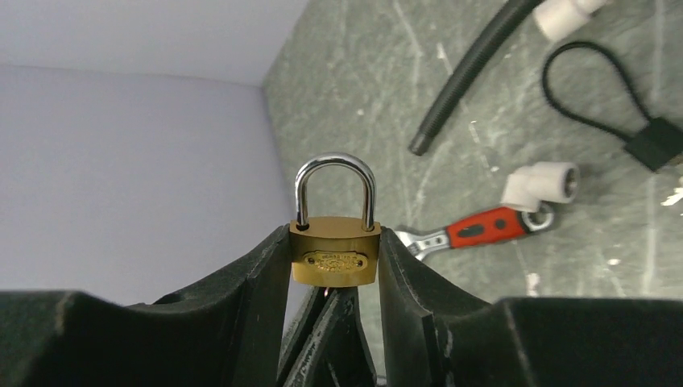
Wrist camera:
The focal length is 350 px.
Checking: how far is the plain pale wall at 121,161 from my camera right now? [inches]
About 27 inches.

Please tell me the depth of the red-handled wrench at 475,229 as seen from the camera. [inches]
About 16 inches.

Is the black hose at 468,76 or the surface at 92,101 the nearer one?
The black hose at 468,76.

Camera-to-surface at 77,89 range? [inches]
About 27 inches.

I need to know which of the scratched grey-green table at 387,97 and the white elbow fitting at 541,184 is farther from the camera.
The scratched grey-green table.

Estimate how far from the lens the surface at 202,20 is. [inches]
About 26 inches.

